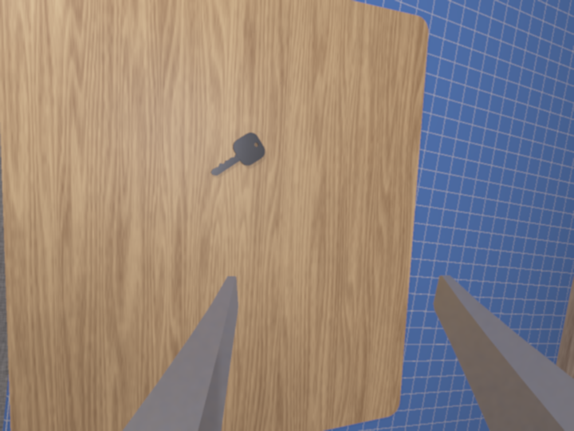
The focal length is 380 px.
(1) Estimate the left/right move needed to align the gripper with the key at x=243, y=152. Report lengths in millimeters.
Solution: From here, 55 millimeters to the left.
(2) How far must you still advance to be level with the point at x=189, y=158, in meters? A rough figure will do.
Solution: About 0.24 meters.
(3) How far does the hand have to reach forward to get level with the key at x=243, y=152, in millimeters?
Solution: It's 258 millimeters.
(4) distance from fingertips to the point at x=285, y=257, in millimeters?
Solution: Something like 278 millimeters.
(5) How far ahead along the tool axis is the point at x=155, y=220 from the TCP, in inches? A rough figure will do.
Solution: The point at x=155, y=220: 8 inches.
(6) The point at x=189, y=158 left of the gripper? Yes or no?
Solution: yes
